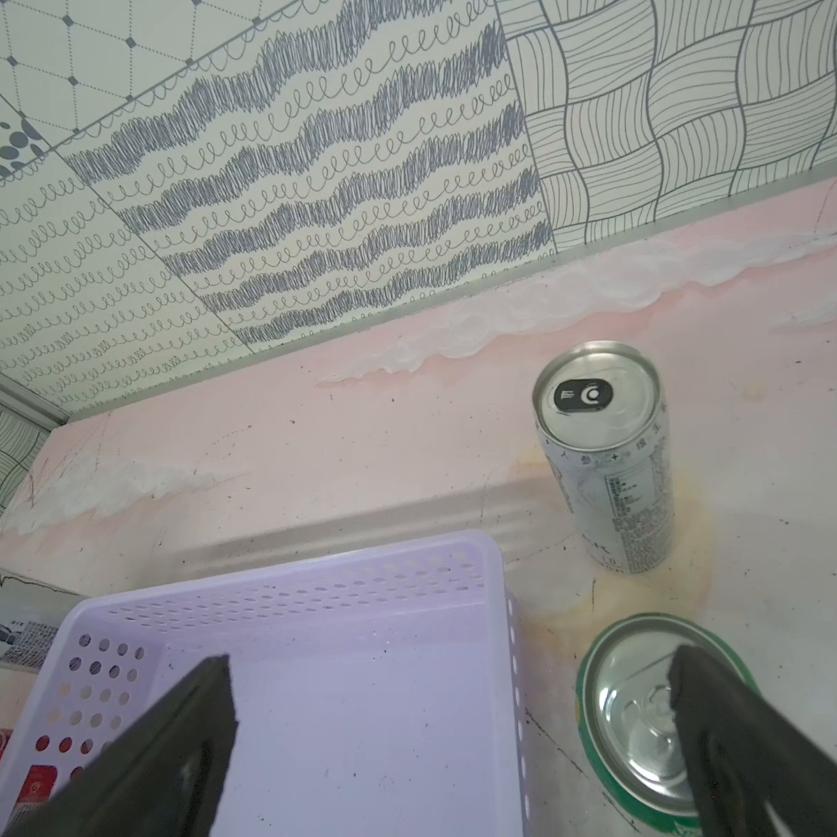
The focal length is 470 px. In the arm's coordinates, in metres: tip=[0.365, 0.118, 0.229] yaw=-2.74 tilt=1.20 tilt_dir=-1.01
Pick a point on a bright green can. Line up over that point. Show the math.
Bright green can: at (624, 716)
Going straight down, the gripper lands at: (603, 779)
Gap right in the image ≈ 0.025 m
Gap up in the image ≈ 0.007 m
Image right, in the arm's axes = (cos(yaw), sin(yaw)) = (cos(-2.74), sin(-2.74)) = (-0.920, -0.391)
Image up, in the arm's axes = (-sin(yaw), cos(yaw)) = (0.391, -0.920)
Move = gap right × image right + gap up × image up = 0.025 × (-0.920, -0.391) + 0.007 × (0.391, -0.920) = (-0.020, -0.016) m
New position = tip + move = (0.365, 0.118) + (-0.020, -0.016) = (0.345, 0.102) m
Distance to move = √((-0.020)² + (-0.016)²) = 0.026 m
Lined up before moving (within 0.02 m)? 0.026 ≥ 0.02, so no
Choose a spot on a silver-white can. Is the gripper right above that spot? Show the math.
Silver-white can: at (601, 411)
Going straight down, the gripper lands at: (603, 779)
Gap right in the image ≈ 0.040 m
Gap up in the image ≈ 0.106 m
Image right, in the arm's axes = (cos(yaw), sin(yaw)) = (cos(-2.74), sin(-2.74)) = (-0.920, -0.391)
Image up, in the arm's axes = (-sin(yaw), cos(yaw)) = (0.391, -0.920)
Move = gap right × image right + gap up × image up = 0.040 × (-0.920, -0.391) + 0.106 × (0.391, -0.920) = (0.005, -0.113) m
New position = tip + move = (0.365, 0.118) + (0.005, -0.113) = (0.370, 0.005) m
Distance to move = √(0.005² + (-0.113)²) = 0.113 m
Lined up (within 0.02 m)? 0.113 ≥ 0.02, so no
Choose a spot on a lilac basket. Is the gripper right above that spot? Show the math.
Lilac basket: at (368, 640)
Going straight down, the gripper lands at: (603, 779)
Gap right in the image ≈ -0.148 m
Gap up in the image ≈ 0.076 m
Image right, in the arm's axes = (cos(yaw), sin(yaw)) = (cos(-2.74), sin(-2.74)) = (-0.920, -0.391)
Image up, in the arm's axes = (-sin(yaw), cos(yaw)) = (0.391, -0.920)
Move = gap right × image right + gap up × image up = -0.148 × (-0.920, -0.391) + 0.076 × (0.391, -0.920) = (0.166, -0.012) m
New position = tip + move = (0.365, 0.118) + (0.166, -0.012) = (0.531, 0.106) m
Distance to move = √(0.166² + (-0.012)²) = 0.166 m
Lined up (within 0.02 m)? 0.166 ≥ 0.02, so no
